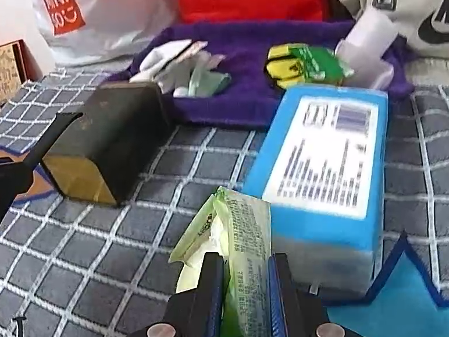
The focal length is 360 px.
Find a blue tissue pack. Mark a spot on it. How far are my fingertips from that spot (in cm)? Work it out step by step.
Where the fingertips would meet: pixel (249, 271), depth ≈ 12.9 cm
Blue tissue pack: pixel (317, 168), depth ≈ 23.0 cm
Ahead = object depth - fingertip depth = 23.0 - 12.9 = 10.1 cm
Right of the fingertips ≈ 4.5 cm
Down from the fingertips ≈ -3.9 cm
Distance = √(ahead² + right² + down²) = √(10.1² + 4.5² + (-3.9)²) = 11.7 cm
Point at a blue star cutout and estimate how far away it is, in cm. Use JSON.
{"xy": [405, 315], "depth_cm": 20.0}
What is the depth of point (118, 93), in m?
0.34
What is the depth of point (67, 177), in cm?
30.2
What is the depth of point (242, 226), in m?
0.13
